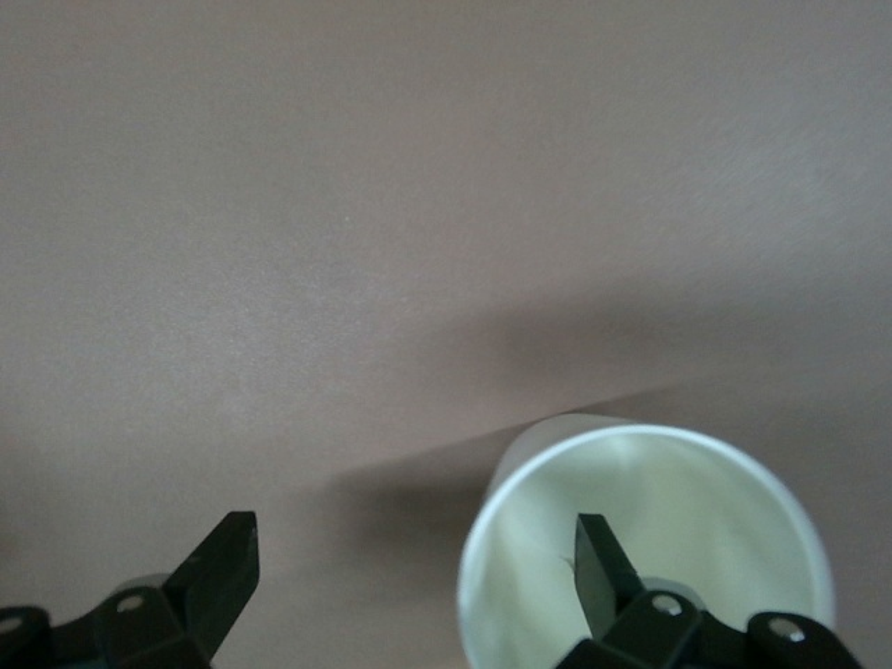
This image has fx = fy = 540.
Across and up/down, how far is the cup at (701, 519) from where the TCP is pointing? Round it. right: 9 centimetres, up: 0 centimetres
